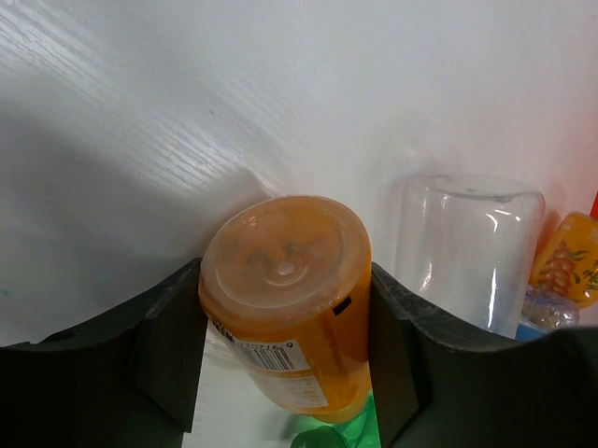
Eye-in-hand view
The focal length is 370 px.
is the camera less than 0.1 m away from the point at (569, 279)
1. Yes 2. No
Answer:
2. No
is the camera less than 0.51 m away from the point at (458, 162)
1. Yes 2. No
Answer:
1. Yes
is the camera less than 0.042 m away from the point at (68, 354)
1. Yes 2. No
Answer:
2. No
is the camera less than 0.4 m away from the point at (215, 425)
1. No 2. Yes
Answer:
2. Yes
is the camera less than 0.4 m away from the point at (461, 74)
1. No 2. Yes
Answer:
2. Yes
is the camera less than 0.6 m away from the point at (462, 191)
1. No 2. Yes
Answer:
2. Yes
